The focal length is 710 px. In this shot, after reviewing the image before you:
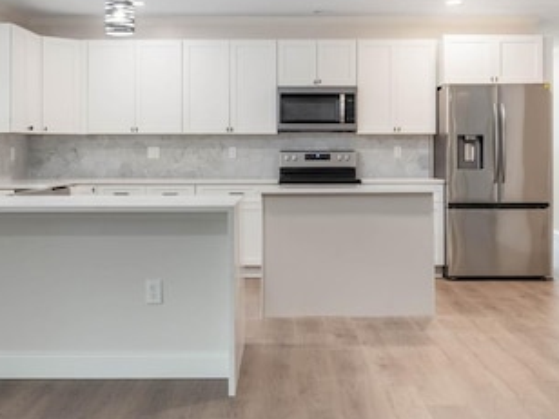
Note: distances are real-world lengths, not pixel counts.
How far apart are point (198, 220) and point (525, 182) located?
383cm

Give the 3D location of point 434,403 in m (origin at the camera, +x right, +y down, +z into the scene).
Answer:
(0.70, 0.87, 3.28)

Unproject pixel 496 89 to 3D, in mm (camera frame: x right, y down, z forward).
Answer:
(1950, -1080, 6336)

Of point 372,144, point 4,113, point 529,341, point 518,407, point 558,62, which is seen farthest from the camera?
point 558,62

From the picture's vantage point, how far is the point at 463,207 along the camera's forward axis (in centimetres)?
641

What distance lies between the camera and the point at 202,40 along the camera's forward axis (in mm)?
6557

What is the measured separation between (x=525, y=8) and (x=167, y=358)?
448 centimetres

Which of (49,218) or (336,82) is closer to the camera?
(49,218)

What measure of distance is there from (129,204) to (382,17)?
4126 millimetres

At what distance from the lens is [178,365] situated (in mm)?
3653

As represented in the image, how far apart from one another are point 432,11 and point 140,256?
3.97 metres

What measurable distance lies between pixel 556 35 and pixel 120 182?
484cm

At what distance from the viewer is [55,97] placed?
250 inches

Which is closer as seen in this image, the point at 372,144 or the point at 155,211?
the point at 155,211

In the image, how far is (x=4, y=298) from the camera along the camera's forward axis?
3658 mm

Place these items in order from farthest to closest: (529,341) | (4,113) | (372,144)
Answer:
(372,144)
(4,113)
(529,341)

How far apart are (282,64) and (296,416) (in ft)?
13.3

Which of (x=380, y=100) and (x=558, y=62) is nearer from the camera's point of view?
(x=380, y=100)

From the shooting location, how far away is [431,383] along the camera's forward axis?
3.55 metres

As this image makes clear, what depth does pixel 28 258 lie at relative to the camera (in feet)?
11.9

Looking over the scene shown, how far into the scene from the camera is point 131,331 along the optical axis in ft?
12.0

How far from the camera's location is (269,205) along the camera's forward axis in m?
4.80

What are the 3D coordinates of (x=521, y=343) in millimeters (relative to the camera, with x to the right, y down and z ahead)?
(1429, 785, 4271)
